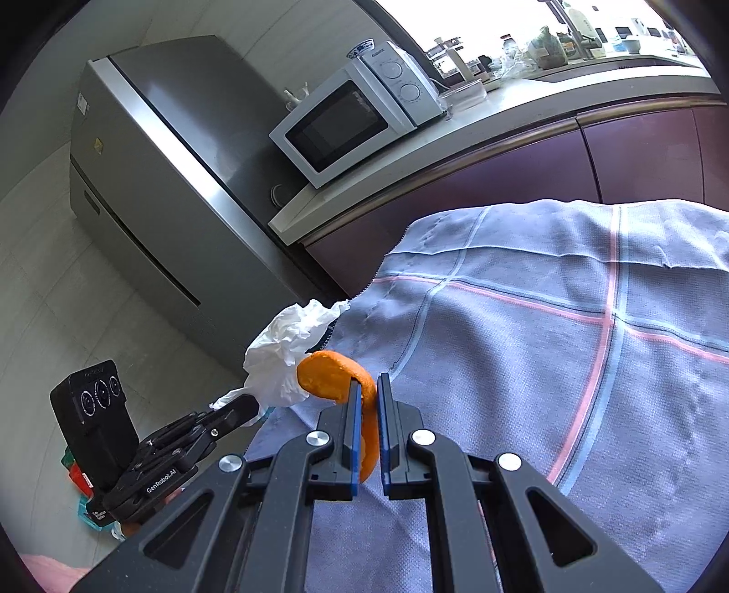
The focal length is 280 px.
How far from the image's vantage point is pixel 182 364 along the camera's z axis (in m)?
1.212

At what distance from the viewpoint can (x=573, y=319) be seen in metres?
0.164

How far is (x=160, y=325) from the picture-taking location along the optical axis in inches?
45.54

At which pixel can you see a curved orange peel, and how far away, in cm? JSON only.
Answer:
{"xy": [335, 377], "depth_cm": 12.4}

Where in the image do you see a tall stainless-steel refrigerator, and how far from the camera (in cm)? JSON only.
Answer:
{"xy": [169, 183], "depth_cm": 53.4}

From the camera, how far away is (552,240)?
0.212 meters

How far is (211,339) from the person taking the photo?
1.161 metres

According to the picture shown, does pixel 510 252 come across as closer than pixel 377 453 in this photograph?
No

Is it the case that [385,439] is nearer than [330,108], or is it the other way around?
[385,439]

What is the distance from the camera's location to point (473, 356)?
203 mm

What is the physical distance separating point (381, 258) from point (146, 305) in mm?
1241

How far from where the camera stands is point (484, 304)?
22.3cm

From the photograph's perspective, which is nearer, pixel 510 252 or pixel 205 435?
pixel 205 435

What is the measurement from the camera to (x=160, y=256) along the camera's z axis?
789mm

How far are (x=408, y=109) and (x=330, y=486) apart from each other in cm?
74.2

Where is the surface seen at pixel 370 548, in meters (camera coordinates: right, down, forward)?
(0.003, 0.160, 0.143)

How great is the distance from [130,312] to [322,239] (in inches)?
44.89

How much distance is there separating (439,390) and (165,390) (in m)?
1.435

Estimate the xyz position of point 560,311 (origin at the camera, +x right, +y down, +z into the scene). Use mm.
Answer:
(148, -3, 176)
